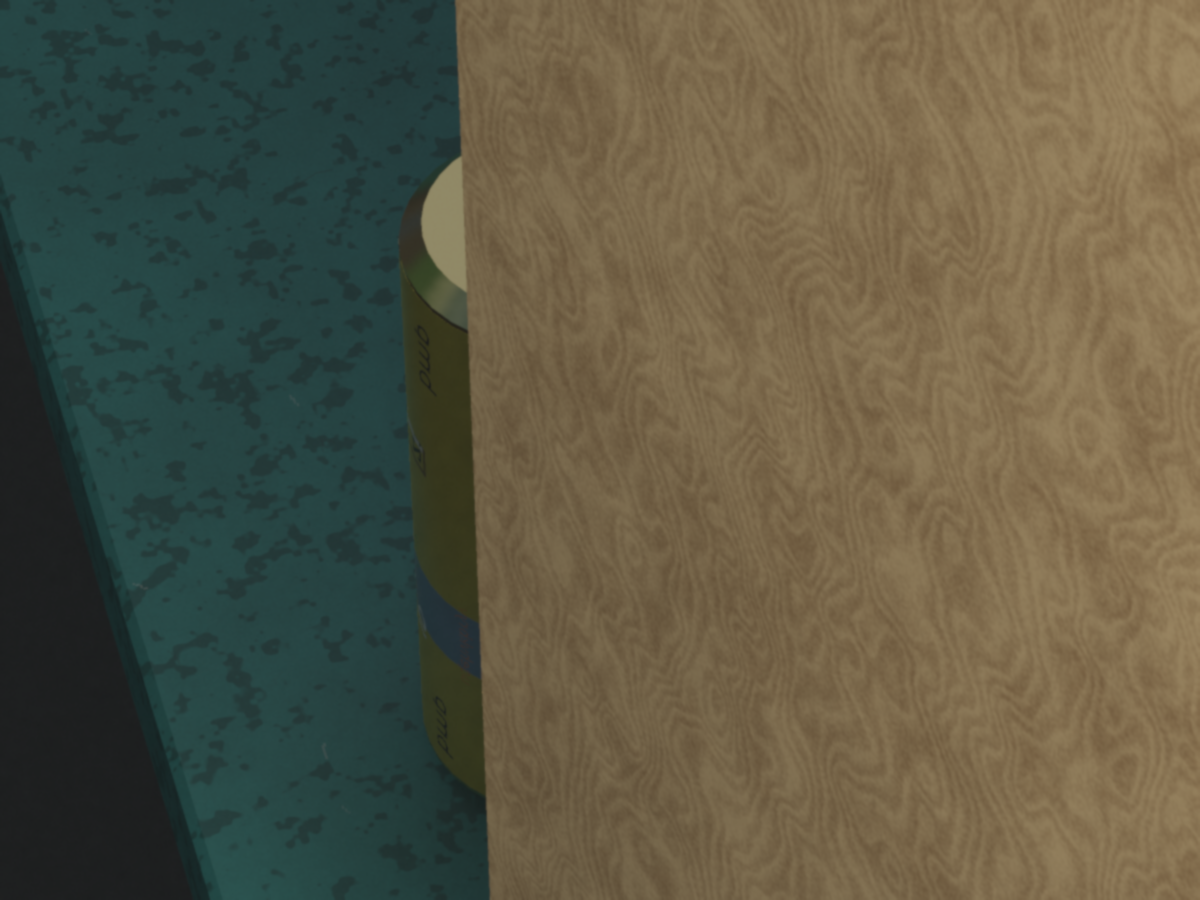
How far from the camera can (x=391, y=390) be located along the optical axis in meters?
1.059

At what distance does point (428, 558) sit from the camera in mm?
947

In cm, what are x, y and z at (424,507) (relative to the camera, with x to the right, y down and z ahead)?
(-3.1, 1.0, 93.8)

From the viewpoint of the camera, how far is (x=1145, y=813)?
56.5 centimetres

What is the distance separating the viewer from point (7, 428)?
209.2 cm

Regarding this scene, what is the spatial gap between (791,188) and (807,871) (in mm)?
115

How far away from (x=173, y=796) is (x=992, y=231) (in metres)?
0.480

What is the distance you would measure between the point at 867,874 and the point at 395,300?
17.29 inches

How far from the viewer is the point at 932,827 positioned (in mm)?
624

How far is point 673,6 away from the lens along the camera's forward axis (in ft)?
1.980

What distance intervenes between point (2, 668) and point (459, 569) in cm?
109.0

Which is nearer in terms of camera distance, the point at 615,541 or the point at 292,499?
the point at 615,541

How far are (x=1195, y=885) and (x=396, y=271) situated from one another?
0.539 metres

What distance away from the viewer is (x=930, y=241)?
1.840 feet

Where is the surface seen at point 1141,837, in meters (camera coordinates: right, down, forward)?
(0.058, 0.042, 0.568)

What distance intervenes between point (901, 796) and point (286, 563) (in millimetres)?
410

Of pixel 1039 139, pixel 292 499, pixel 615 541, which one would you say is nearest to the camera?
pixel 1039 139

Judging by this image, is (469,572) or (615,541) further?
(469,572)

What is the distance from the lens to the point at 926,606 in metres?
0.600

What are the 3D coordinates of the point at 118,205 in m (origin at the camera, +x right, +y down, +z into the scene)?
(-0.100, -0.051, 1.095)

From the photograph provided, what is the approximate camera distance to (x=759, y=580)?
0.647 m

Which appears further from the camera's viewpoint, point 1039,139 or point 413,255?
point 413,255

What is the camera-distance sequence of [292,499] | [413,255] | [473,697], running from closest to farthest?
[413,255] < [473,697] < [292,499]
